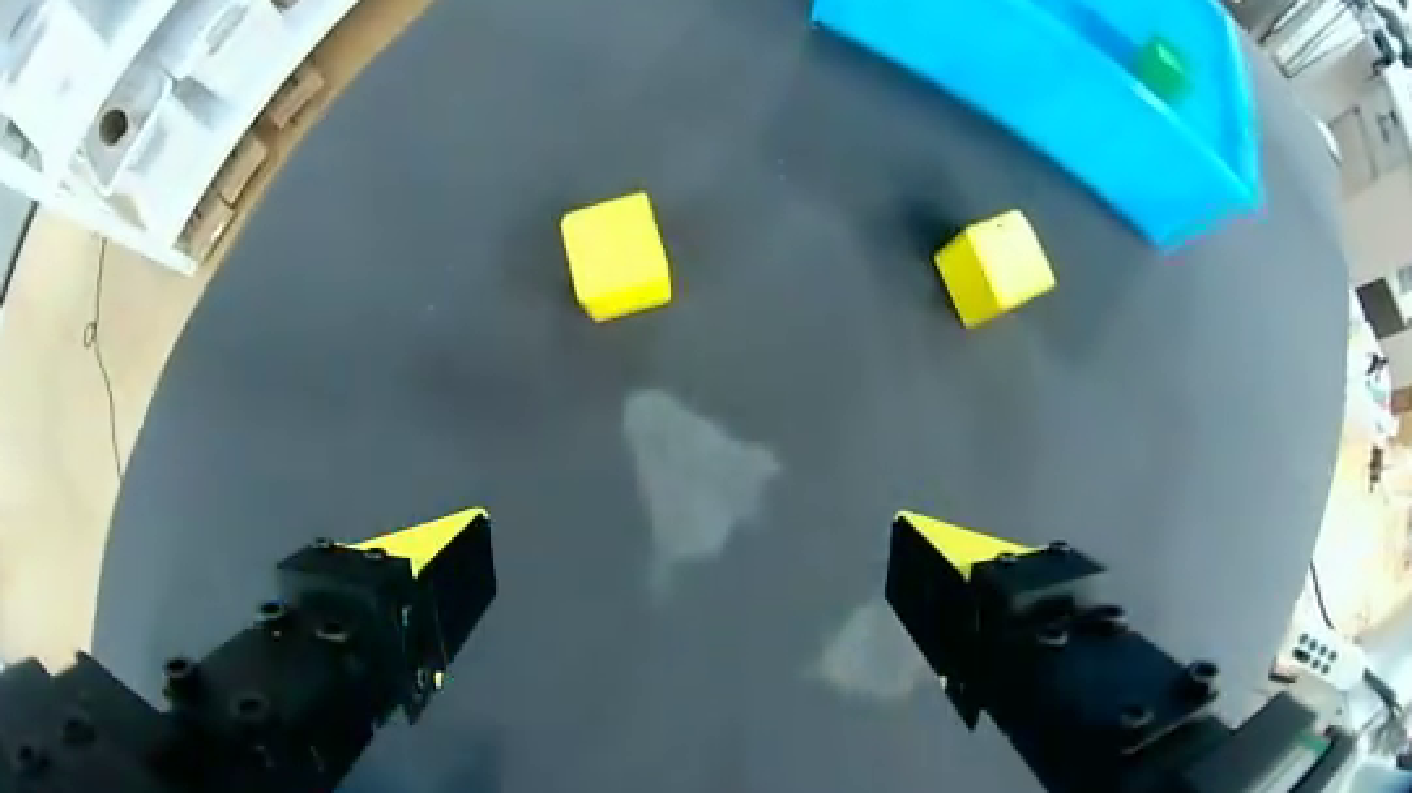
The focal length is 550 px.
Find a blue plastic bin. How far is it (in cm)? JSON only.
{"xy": [1037, 45], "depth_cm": 16.7}
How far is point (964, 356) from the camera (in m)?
0.199
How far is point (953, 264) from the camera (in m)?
0.194
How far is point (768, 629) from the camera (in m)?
0.175
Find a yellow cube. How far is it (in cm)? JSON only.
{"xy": [614, 243], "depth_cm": 17.9}
